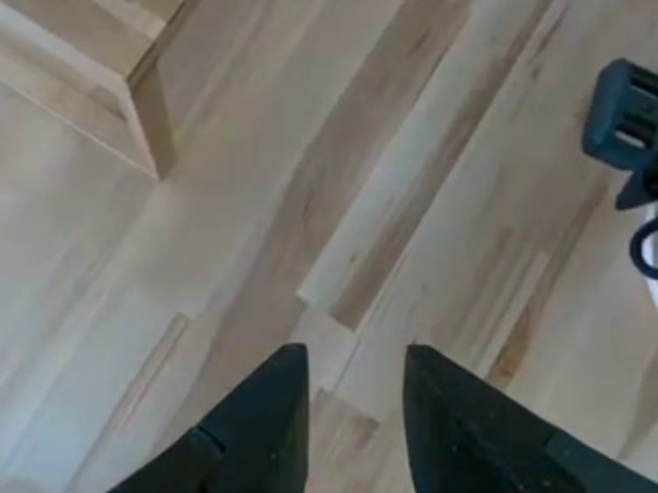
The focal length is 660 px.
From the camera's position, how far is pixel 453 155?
0.45 m

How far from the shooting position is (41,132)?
0.41 meters

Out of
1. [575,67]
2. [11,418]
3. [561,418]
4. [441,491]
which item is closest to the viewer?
[441,491]

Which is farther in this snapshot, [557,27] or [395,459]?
[557,27]

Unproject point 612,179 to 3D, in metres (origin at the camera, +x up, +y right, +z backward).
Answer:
(0.046, 0.196, -0.464)

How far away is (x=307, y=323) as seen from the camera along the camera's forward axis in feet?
1.37

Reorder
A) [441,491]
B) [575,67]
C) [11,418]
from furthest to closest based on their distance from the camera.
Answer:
[575,67] → [11,418] → [441,491]

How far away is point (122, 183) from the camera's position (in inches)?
16.19

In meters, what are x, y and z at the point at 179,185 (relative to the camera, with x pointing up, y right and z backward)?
(0.039, -0.096, -0.417)

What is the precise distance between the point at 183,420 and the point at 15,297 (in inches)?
5.01

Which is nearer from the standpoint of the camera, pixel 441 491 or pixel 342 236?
pixel 441 491

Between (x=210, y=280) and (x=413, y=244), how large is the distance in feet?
0.44

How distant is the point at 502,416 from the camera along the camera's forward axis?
0.259 feet

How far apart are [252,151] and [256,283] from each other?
8.6 centimetres

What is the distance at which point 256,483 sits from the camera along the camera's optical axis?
0.06m

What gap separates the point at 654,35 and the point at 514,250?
0.646ft

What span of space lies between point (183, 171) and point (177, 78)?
0.06 m

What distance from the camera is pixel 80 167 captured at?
40.9cm

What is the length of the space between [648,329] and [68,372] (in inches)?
14.97

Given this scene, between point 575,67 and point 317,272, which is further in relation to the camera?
point 575,67

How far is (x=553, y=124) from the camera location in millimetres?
463

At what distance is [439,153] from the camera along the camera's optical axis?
0.45 m

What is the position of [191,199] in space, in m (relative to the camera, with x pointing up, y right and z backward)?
(0.030, -0.088, -0.417)
